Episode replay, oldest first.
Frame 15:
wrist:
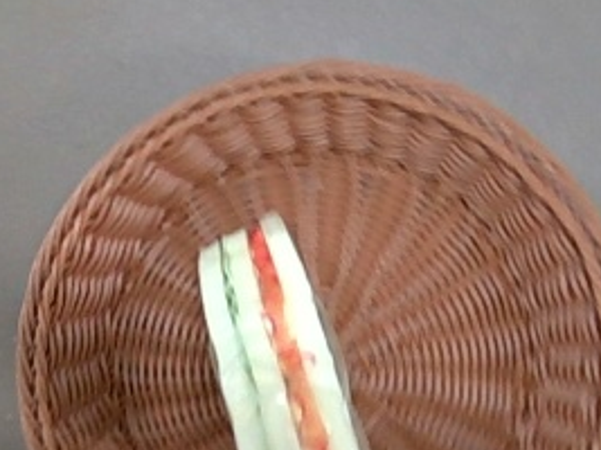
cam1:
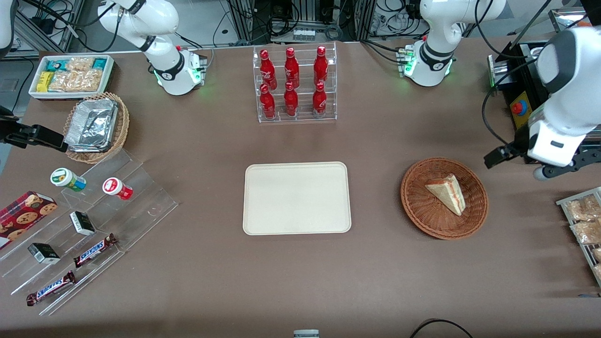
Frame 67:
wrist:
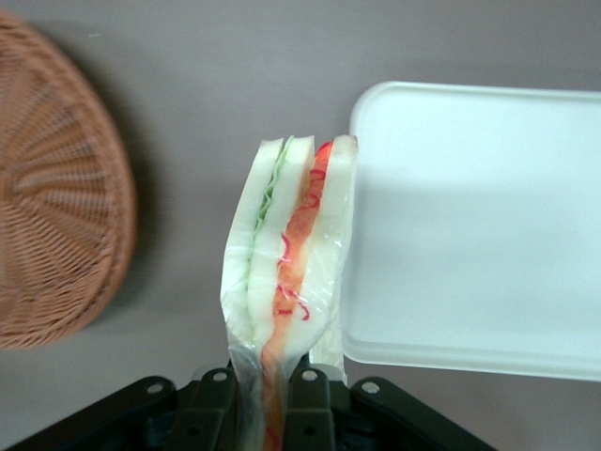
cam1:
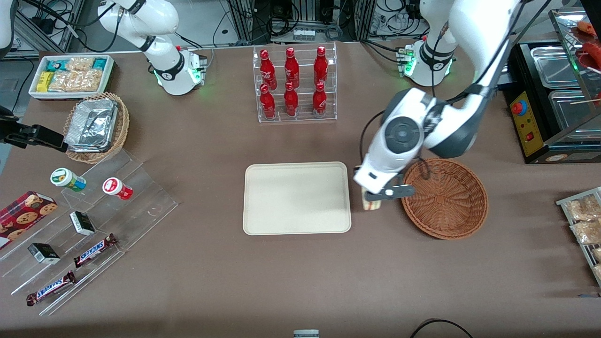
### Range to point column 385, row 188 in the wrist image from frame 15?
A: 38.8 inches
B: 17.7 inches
B: 17.7 inches

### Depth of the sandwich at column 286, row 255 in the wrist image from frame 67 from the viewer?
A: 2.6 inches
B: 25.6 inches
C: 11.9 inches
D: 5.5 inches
D: 5.5 inches

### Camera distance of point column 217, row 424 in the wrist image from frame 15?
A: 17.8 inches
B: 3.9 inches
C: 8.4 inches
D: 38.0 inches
A: 17.8 inches

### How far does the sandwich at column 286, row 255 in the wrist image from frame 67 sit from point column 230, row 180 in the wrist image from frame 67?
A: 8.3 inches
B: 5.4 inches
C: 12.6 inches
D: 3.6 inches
A: 8.3 inches

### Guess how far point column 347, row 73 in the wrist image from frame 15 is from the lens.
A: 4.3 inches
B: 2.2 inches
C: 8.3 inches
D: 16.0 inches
D: 16.0 inches

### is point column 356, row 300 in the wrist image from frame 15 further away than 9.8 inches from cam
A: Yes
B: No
A: Yes

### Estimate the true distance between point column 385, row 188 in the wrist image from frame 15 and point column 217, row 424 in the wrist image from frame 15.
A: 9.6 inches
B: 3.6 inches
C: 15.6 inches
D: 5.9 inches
D: 5.9 inches

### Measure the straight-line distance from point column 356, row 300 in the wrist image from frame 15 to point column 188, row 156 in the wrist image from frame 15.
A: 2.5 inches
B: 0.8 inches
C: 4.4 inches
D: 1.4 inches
C: 4.4 inches

